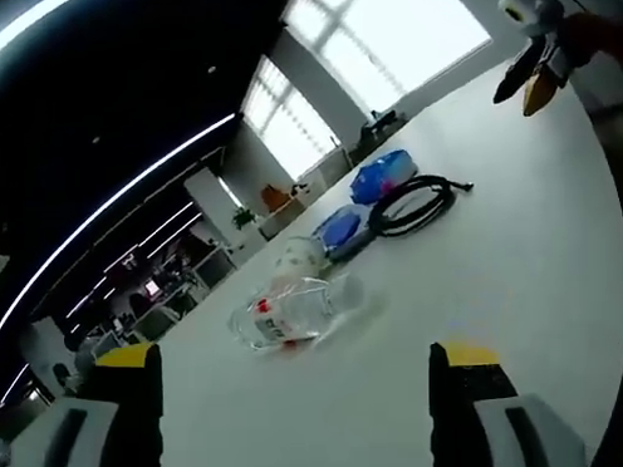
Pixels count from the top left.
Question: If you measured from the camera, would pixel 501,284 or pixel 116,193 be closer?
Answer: pixel 501,284

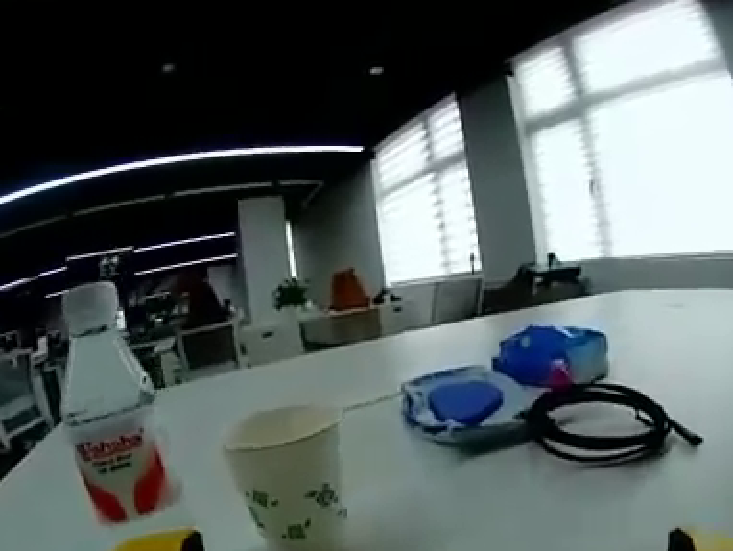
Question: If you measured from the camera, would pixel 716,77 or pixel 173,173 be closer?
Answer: pixel 716,77

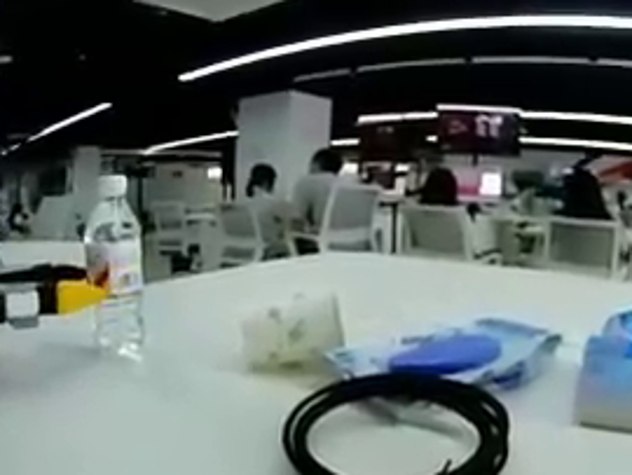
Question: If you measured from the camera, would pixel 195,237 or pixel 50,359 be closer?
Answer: pixel 50,359

